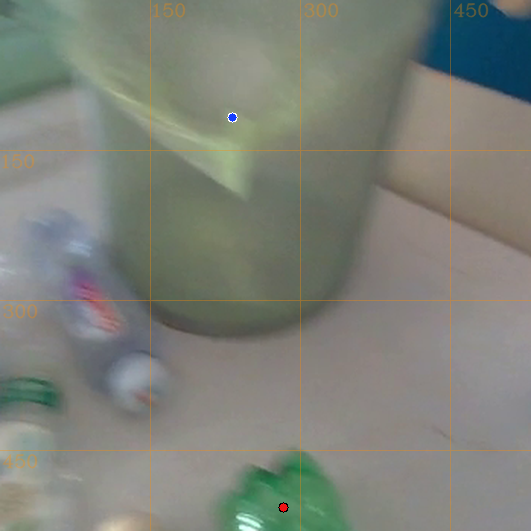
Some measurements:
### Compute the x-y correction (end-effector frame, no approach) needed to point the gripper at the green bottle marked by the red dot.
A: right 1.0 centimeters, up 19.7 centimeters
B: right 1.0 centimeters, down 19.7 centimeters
B

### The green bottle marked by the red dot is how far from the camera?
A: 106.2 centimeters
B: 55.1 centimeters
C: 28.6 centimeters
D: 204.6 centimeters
C

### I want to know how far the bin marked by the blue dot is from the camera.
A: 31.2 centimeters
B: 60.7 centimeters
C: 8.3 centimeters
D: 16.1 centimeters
A

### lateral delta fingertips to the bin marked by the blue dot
left 1.7 centimeters

